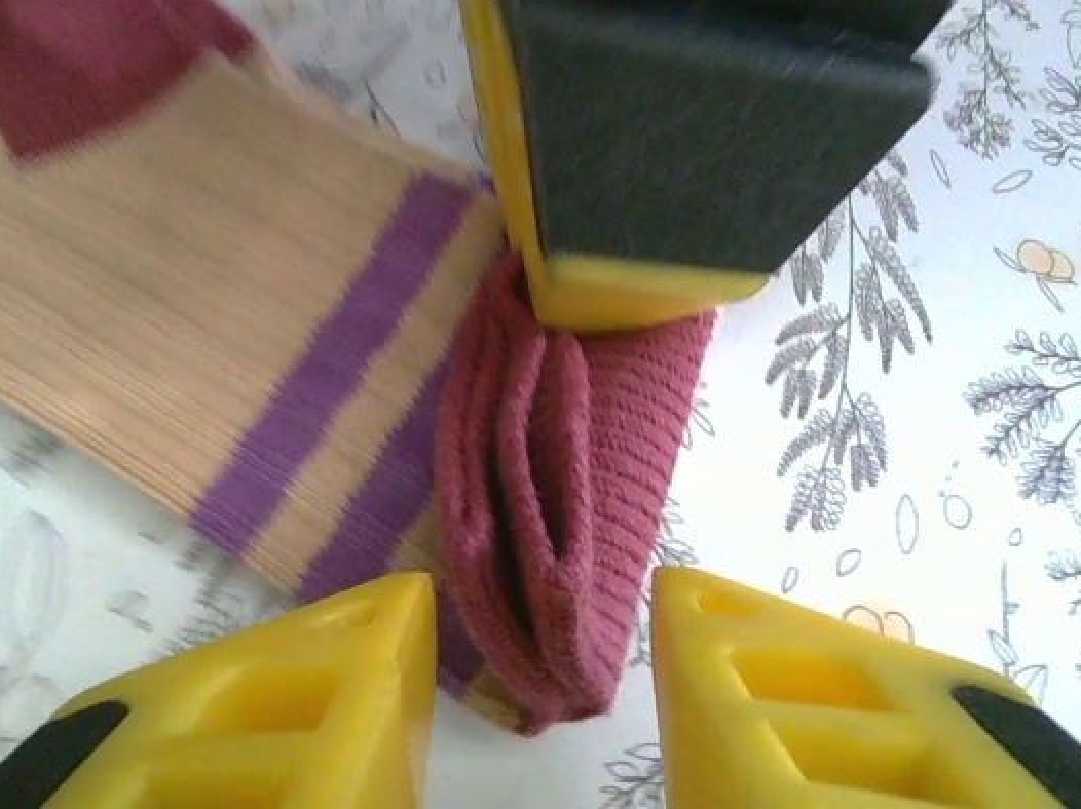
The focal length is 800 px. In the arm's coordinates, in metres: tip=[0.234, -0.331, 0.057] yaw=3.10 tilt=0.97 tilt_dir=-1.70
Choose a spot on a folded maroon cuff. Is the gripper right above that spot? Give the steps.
Folded maroon cuff: at (568, 502)
Spot straight below the gripper: (527, 625)
Error right in the image ≈ 0.005 m
Error up in the image ≈ 0.015 m
Image right, in the arm's axes = (cos(yaw), sin(yaw)) = (cos(3.10), sin(3.10)) = (-0.999, 0.042)
Image up, in the arm's axes = (-sin(yaw), cos(yaw)) = (-0.042, -0.999)
Move = error right × image right + error up × image up = 0.005 × (-0.999, 0.042) + 0.015 × (-0.042, -0.999) = (-0.006, -0.015) m
Goal = tip + move = (0.234, -0.331) + (-0.006, -0.015) = (0.228, -0.346) m
Distance to move = √((-0.006)² + (-0.015)²) = 0.016 m
Lined up (within 0.02 m)? 0.016 < 0.02, so yes
